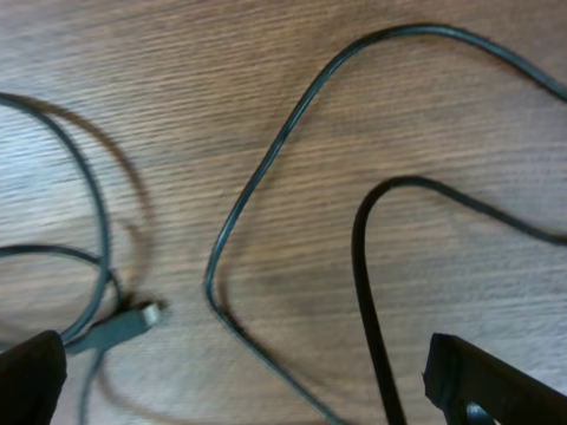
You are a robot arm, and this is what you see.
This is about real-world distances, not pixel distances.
How long would a straight line from the point at (214, 54) to the point at (320, 313) be? Tell me briefly.
Answer:
11.1 cm or so.
Under 30 cm from the camera, the point at (255, 129)? Answer yes or no.
Answer:
yes
Could you estimate how far the point at (527, 191) is from the camera? Tell me briefly.
Answer:
I'd say 15.1 cm.
depth of the point at (214, 54)
Tell me briefly.
Answer:
The depth is 14.1 cm.
From the point at (255, 129), how far is the point at (527, 191)? Tell me briefly.
Answer:
That's roughly 10.5 cm.
camera to the point at (338, 215) distance pls
Tell me briefly.
Answer:
Close to 15.3 cm.
Depth to the point at (514, 331), please. Tell me briefly.
Answer:
16.2 cm.
Tell me if the point at (320, 313) is nearer to the camera than 31 cm. Answer yes or no.
Answer:
yes
